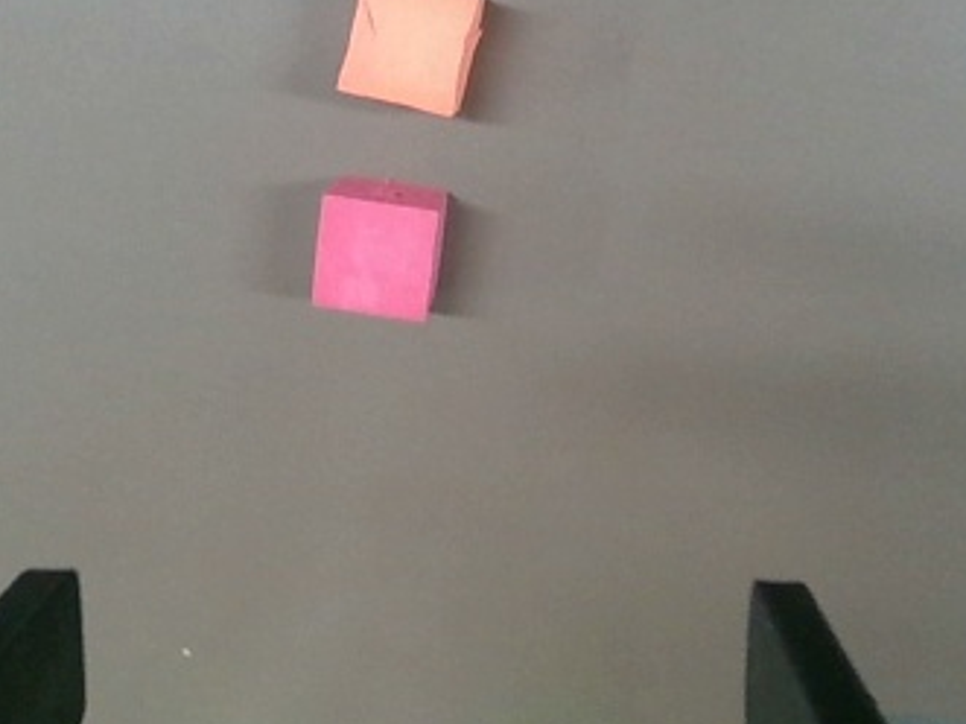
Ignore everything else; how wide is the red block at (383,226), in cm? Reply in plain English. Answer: The red block at (383,226) has a width of 6.2 centimetres.
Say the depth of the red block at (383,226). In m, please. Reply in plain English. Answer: In this image, the depth of the red block at (383,226) is roughly 0.573 metres.
